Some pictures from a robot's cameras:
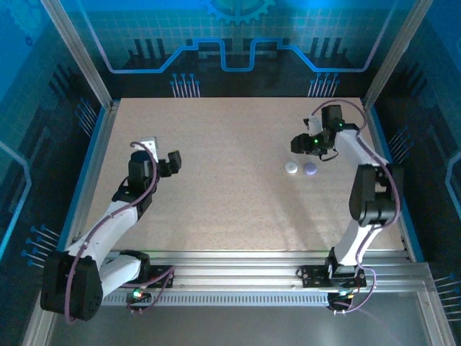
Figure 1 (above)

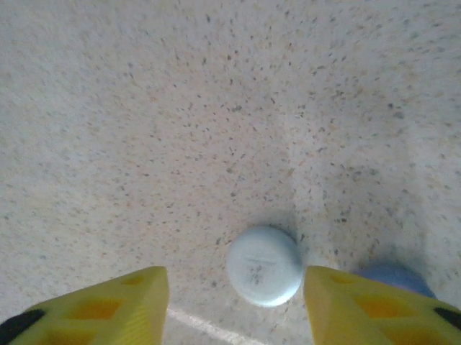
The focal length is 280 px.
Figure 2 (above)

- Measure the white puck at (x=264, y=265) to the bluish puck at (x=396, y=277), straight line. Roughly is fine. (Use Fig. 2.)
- 7 centimetres.
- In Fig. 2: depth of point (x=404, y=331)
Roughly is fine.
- 6 centimetres.
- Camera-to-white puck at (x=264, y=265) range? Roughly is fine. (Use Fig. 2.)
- 17 centimetres.
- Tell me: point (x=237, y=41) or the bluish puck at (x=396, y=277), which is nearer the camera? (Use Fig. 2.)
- The bluish puck at (x=396, y=277).
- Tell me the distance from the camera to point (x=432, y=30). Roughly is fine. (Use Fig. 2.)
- 16 centimetres.
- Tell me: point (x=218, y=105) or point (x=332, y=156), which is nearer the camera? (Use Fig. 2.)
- Point (x=332, y=156).
